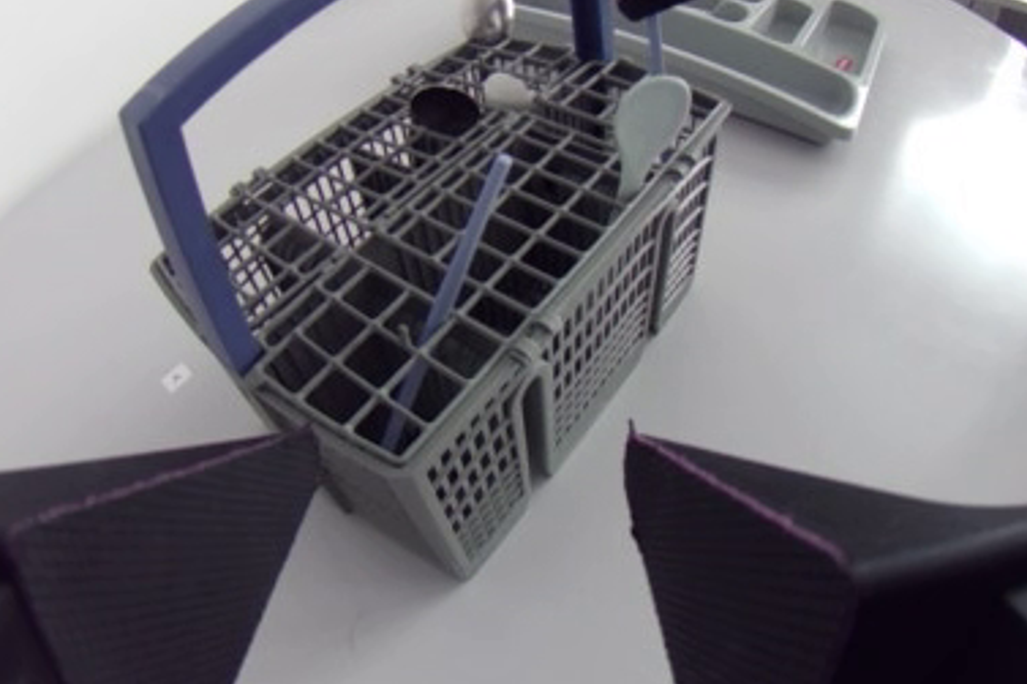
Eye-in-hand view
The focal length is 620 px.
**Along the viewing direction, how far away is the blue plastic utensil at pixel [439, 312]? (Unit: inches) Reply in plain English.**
Roughly 7.1 inches from the viewpoint.

